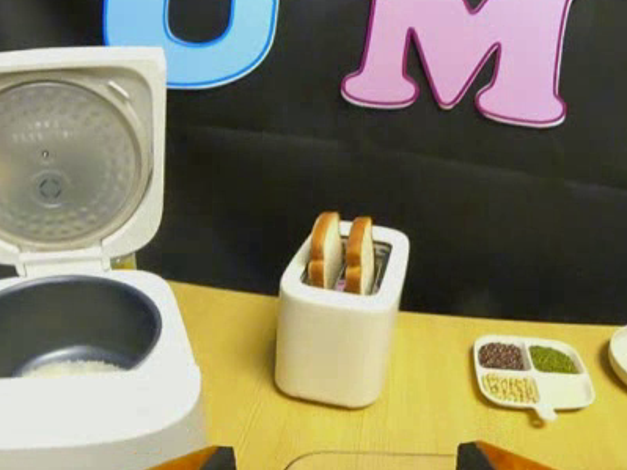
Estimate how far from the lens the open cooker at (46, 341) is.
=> 47.8 cm.
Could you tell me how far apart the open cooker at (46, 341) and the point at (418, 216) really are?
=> 58.3 cm.
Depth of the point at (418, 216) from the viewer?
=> 79.7 cm.
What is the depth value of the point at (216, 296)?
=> 78.4 cm.
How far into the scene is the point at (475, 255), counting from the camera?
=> 81.6 cm.
